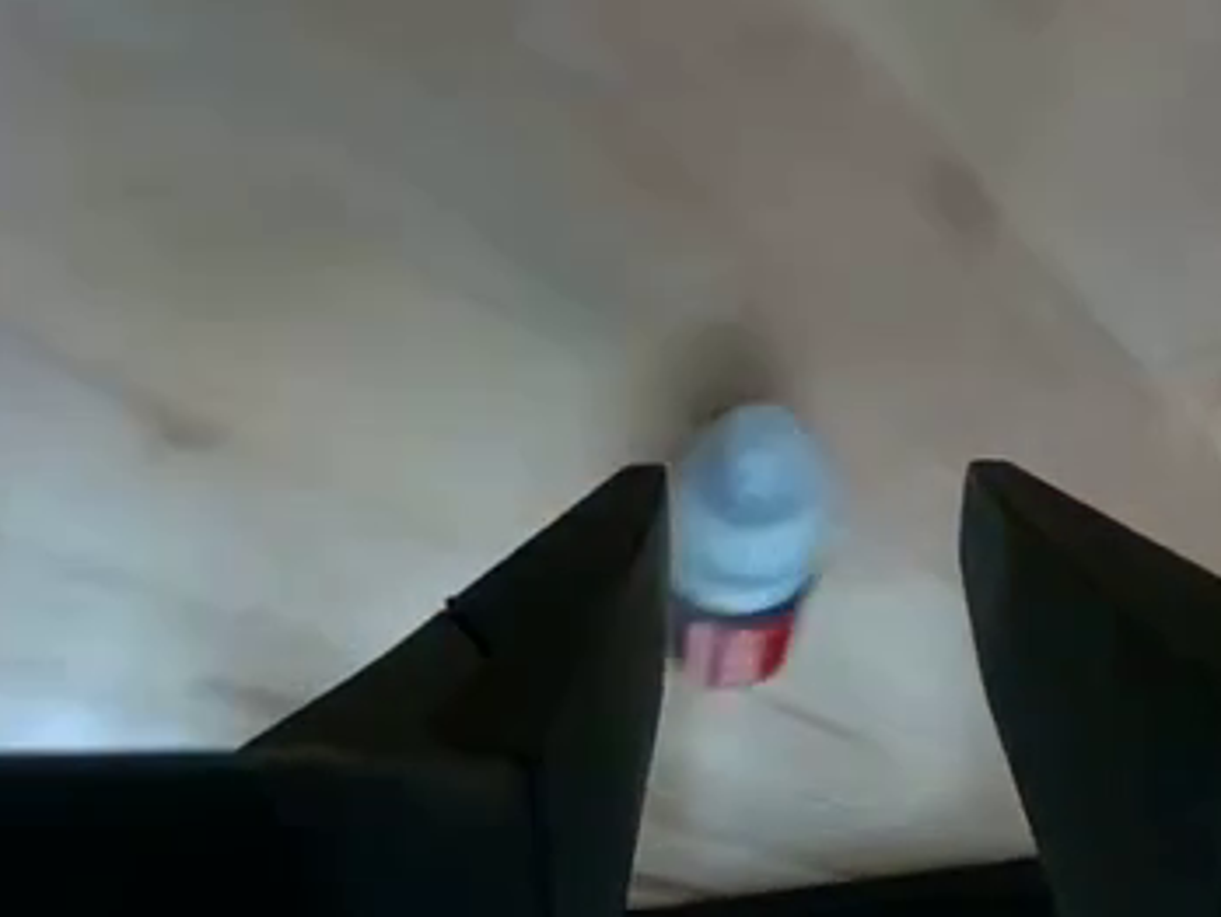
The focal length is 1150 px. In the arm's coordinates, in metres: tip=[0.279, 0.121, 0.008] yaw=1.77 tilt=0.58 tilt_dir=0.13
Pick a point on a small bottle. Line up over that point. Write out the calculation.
Small bottle: at (750, 505)
Going straight down, the gripper lands at: (842, 371)
Offset right in the image ≈ -0.009 m
Offset up in the image ≈ -0.006 m
Image right, in the arm's axes = (cos(yaw), sin(yaw)) = (cos(1.77), sin(1.77)) = (-0.198, 0.980)
Image up, in the arm's axes = (-sin(yaw), cos(yaw)) = (-0.980, -0.198)
Move = offset right × image right + offset up × image up = -0.009 × (-0.198, 0.980) + (-0.006) × (-0.980, -0.198) = (0.008, -0.008) m
Goal = tip + move = (0.279, 0.121) + (0.008, -0.008) = (0.287, 0.113) m
Length of the move = √(0.008² + (-0.008)²) = 0.011 m
Lined up before moving (within 0.02 m)? 0.011 < 0.02, so yes
